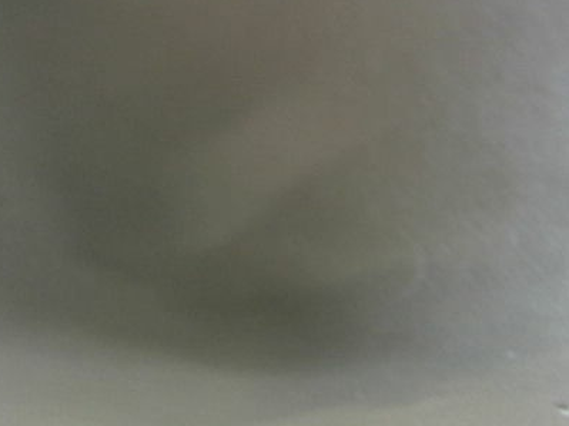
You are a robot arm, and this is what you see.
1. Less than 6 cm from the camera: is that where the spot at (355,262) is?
no
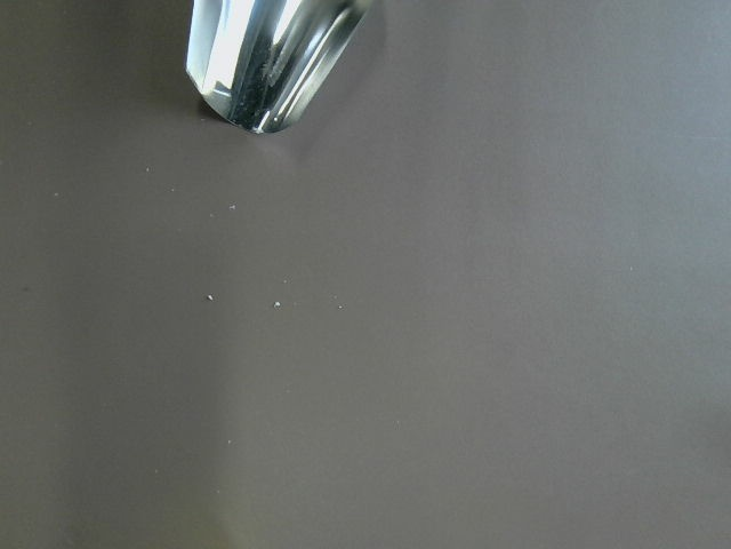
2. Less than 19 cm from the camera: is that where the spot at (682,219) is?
no
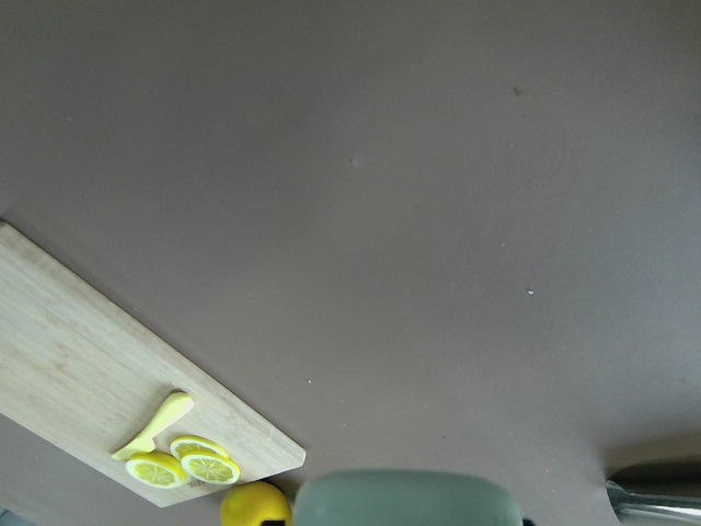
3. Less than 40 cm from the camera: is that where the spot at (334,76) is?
yes
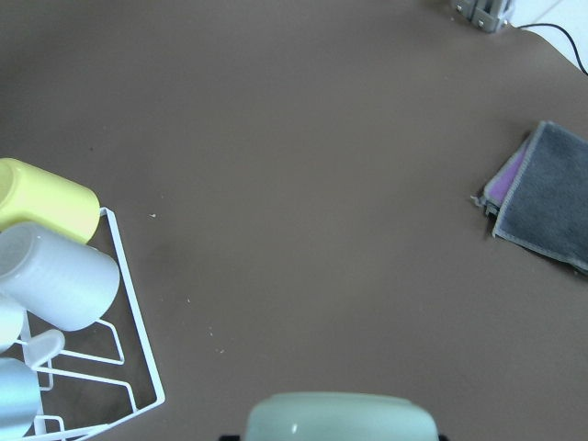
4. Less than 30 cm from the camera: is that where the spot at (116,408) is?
no
